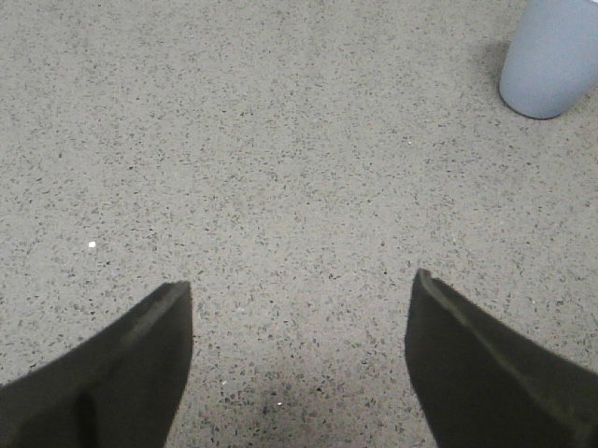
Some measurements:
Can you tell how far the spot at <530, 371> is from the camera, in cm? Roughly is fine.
7 centimeters.
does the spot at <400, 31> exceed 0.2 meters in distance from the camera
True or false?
True.
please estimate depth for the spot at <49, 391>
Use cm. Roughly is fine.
7 centimeters.
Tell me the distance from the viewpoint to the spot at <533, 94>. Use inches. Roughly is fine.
13 inches.
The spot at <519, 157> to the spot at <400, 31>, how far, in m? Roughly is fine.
0.16 meters.
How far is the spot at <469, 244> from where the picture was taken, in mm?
292 millimeters.
